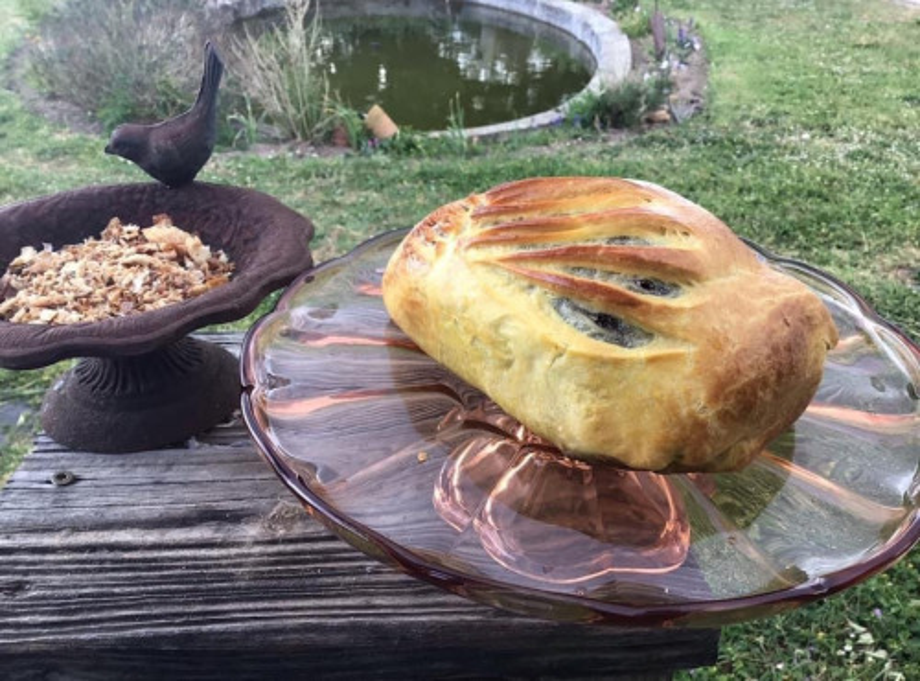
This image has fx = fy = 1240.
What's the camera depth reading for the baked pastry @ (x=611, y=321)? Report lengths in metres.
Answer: around 0.511 metres
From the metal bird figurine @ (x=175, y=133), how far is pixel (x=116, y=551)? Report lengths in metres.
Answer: around 0.245 metres
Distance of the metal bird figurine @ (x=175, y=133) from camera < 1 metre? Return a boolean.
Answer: true
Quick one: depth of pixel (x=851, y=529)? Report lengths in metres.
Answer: around 0.483 metres
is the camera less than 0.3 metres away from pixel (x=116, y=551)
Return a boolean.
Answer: false
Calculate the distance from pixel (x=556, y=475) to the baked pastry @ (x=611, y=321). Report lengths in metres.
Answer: around 0.068 metres
